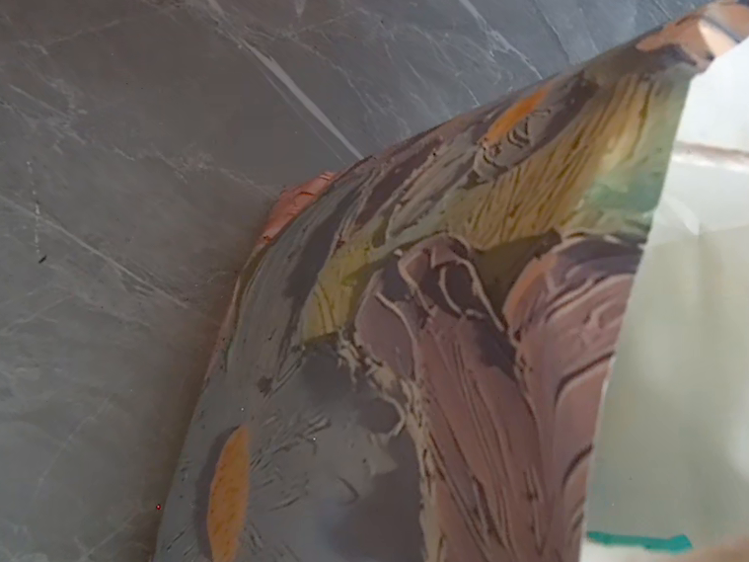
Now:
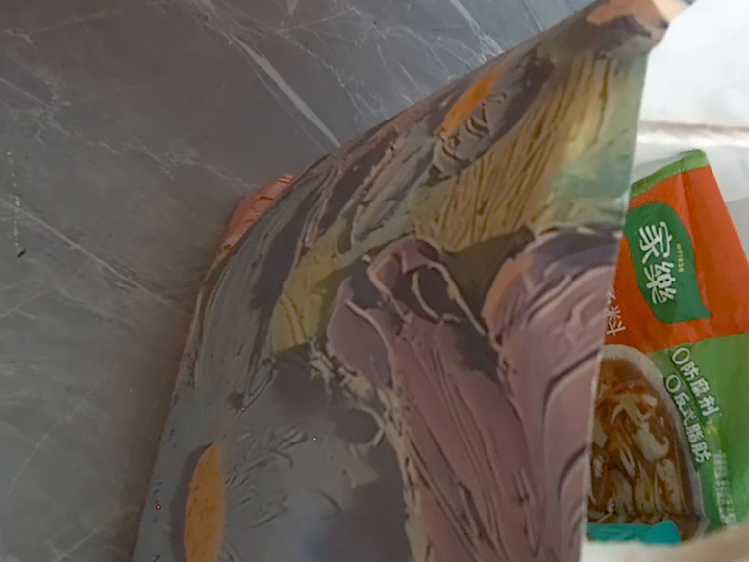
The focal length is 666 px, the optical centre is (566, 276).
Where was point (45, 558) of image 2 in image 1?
[73, 555]
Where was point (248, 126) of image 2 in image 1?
[259, 129]
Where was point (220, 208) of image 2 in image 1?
[234, 211]
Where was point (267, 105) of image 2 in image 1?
[278, 107]
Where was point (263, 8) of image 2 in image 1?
[272, 11]
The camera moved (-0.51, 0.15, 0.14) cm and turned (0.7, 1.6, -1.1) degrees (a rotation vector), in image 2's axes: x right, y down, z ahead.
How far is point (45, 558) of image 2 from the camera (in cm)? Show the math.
In image 1: (73, 555)
Lens distortion: small, but non-square pixels can throw off triangulation
Estimated depth ≈ 25.8 cm
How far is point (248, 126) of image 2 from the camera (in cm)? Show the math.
In image 1: (259, 129)
Lens distortion: small, but non-square pixels can throw off triangulation
Estimated depth ≈ 33.3 cm
